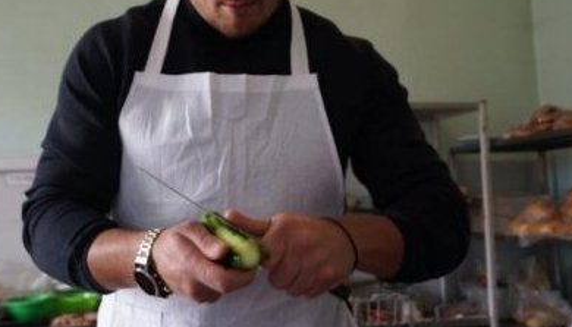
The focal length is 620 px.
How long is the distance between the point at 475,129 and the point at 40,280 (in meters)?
2.08

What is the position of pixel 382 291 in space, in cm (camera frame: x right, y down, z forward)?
(39, 52, 261)

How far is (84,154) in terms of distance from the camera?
85 centimetres

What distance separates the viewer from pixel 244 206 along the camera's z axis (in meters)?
0.93

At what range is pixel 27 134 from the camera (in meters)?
2.57

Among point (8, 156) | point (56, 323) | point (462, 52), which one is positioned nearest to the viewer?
point (56, 323)

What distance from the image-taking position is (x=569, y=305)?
2.70 metres

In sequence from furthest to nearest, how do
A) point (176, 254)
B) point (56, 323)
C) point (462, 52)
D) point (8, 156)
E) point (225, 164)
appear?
point (462, 52)
point (8, 156)
point (56, 323)
point (225, 164)
point (176, 254)

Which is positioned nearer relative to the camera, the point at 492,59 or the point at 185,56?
the point at 185,56

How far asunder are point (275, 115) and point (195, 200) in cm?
18

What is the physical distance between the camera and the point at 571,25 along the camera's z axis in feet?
9.46

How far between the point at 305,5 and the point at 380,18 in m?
0.36

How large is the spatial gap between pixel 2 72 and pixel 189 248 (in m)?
2.23

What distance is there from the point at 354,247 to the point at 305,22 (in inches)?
16.5

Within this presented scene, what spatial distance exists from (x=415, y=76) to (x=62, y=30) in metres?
1.64

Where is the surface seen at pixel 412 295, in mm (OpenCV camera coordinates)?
(538, 564, 2737)

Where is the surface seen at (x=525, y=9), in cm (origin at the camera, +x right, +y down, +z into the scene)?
(116, -75, 313)

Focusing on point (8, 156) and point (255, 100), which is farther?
point (8, 156)

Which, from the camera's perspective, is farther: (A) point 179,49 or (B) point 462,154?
(B) point 462,154

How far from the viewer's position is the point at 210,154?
0.92m

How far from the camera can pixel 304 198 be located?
94cm

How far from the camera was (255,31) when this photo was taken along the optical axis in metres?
0.97

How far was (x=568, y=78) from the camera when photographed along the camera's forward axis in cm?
291
